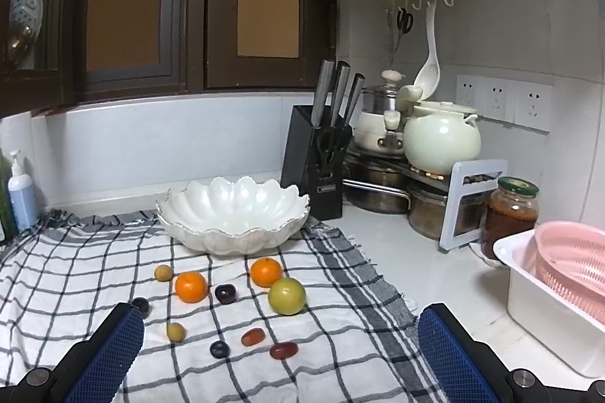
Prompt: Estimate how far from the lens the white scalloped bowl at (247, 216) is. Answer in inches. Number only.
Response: 27.7

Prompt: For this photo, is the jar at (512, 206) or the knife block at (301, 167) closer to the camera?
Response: jar

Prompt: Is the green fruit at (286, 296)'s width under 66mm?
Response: yes

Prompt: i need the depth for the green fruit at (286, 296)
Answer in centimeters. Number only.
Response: 40.7

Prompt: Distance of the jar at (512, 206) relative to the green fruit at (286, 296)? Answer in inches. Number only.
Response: 16.5

